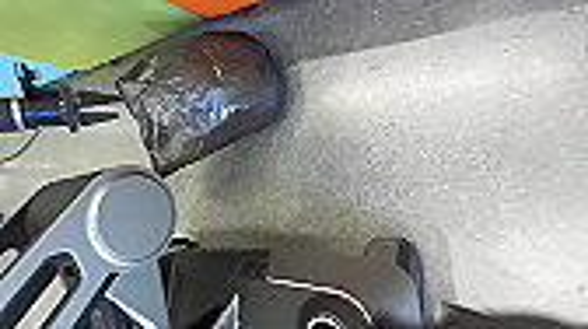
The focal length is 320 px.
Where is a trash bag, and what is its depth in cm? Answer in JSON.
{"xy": [201, 89], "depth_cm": 60.1}
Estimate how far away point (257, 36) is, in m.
0.785
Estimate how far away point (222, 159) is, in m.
0.842
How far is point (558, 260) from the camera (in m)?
0.468
